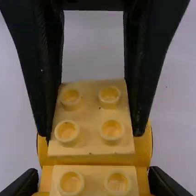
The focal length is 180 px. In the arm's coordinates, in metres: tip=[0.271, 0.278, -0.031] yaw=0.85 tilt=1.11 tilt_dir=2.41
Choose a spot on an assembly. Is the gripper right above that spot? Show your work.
Assembly: at (91, 158)
Spot straight below the gripper: (95, 178)
Gap right in the picture: about -0.002 m
Gap up in the picture: about -0.004 m
Picture right, in the arm's axes = (cos(yaw), sin(yaw)) = (cos(0.85), sin(0.85)) = (0.660, 0.751)
Picture up, in the arm's axes = (-sin(yaw), cos(yaw)) = (-0.751, 0.660)
Move = gap right * picture right + gap up * picture up = -0.002 * (0.660, 0.751) + (-0.004) * (-0.751, 0.660) = (0.002, -0.004) m
New position = tip + move = (0.271, 0.278) + (0.002, -0.004) = (0.273, 0.274) m
Distance to move = sqrt(0.002^2 + (-0.004)^2) = 0.004 m
Lined up (within 0.02 m)? 0.004 < 0.02, so yes
